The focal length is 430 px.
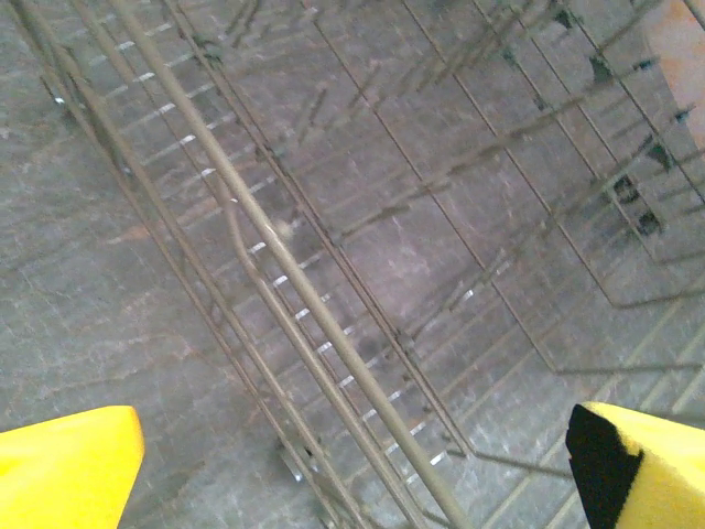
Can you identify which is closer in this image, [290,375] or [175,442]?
[175,442]

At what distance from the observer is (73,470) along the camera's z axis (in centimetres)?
7.4

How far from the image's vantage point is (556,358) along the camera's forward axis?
0.429m

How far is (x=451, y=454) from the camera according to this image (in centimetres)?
36.7

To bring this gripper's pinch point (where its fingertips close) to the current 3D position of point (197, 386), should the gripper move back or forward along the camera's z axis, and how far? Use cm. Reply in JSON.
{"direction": "forward", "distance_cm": 22.8}

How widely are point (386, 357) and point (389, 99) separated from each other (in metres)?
0.266

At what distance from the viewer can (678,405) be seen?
1.513 feet

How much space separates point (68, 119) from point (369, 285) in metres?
0.283

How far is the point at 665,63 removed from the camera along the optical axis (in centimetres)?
68.0

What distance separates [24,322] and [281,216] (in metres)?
0.203

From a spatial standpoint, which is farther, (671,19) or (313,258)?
(671,19)

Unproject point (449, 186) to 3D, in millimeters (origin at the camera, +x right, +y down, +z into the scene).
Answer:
(106, -81, 447)

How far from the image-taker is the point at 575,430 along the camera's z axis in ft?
0.298

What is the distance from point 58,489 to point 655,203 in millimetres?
653

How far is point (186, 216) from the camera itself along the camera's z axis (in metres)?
0.353

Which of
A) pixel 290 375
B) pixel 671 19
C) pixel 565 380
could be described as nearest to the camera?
pixel 290 375

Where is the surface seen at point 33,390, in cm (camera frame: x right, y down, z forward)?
(-21.1, 8.4, 28.9)

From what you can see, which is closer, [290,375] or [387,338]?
[290,375]

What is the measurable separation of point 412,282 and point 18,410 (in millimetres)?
312

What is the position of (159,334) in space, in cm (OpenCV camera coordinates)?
(-14.1, 5.2, 32.3)

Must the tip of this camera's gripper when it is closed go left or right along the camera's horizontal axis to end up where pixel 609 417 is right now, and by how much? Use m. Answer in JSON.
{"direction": "right", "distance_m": 0.048}

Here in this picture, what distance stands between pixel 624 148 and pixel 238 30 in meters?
0.487

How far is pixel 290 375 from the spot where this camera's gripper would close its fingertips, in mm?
260

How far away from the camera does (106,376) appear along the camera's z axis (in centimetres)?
30.4

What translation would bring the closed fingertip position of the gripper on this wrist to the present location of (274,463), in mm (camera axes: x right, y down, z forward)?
(-55, 113, 229)

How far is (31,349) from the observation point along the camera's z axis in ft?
0.967

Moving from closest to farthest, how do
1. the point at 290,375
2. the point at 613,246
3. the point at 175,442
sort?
the point at 175,442 → the point at 290,375 → the point at 613,246
